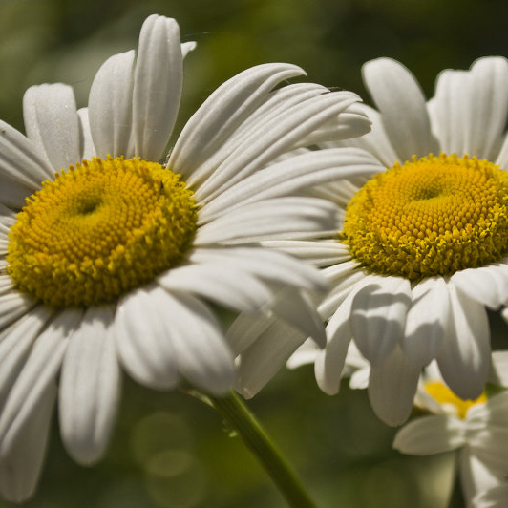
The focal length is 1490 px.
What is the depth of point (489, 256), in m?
0.14
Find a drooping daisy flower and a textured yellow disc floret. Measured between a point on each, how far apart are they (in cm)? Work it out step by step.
Drooping daisy flower: pixel (97, 250), depth: about 13.2 cm
Textured yellow disc floret: pixel (100, 232), depth: about 13.3 cm
Offset in the image plane: about 0.2 cm
Depth offset = 13.3 - 13.2 = 0.1 cm
Straight-line distance = sqrt(offset in the image plane^2 + depth offset^2) = sqrt(0.2^2 + 0.1^2) = 0.2 cm
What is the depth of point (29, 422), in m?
0.12
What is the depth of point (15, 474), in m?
0.12
